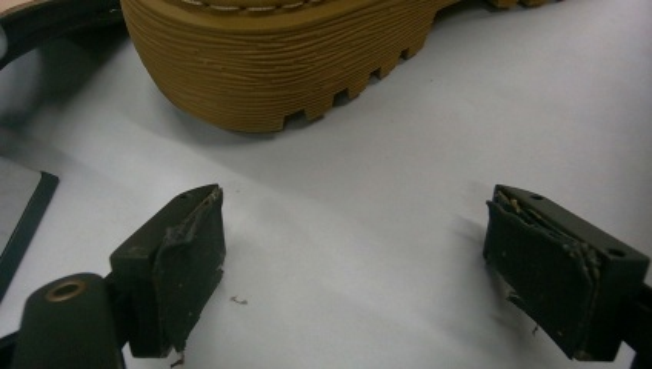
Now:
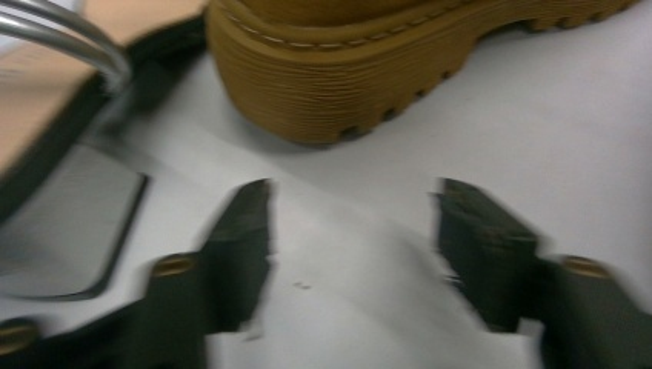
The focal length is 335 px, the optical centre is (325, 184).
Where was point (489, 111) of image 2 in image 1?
[453, 93]
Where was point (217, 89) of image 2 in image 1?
[146, 74]
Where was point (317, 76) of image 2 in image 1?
[247, 47]
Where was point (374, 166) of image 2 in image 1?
[326, 157]
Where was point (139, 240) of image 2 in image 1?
[38, 255]
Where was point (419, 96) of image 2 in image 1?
[375, 77]
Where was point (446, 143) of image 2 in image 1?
[407, 129]
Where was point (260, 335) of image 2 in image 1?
[186, 365]
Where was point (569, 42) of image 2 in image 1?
[533, 20]
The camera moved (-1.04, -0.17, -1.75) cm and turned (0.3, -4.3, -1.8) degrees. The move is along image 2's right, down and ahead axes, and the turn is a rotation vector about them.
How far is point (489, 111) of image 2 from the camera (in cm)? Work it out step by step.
Same point in image 1: (453, 93)
Lens distortion: small
Without the rotation = (453, 93) rotated by (-0.3, 4.3, 1.8) degrees = (485, 97)
Disparity in y = 97 − 111 = -14 px
Pixels from centre = 97 − 184 = -87 px
Depth = (focal length × move down − pixels from centre × move ahead) ÷ disparity = (335 × (-0.17) − (-87) × (-1.75)) ÷ (-14) = (-56.95 − 152.25) ÷ (-14) = -209.2 ÷ (-14) = 14.9 cm
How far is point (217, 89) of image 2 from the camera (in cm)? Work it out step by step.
Same point in image 1: (146, 74)
Lens distortion: small
Without the rotation = (146, 74) rotated by (-0.3, 4.3, 1.8) degrees = (181, 75)
Disparity in x = 181 − 217 = -36 px
Pixels from centre = 181 − 325 = -144 px
Depth = (focal length × move right − pixels from centre × move ahead) ÷ disparity = (335 × (-1.04) − (-144) × (-1.75)) ÷ (-36) = (-348.4 − 252) ÷ (-36) = -600.4 ÷ (-36) = 16.7 cm
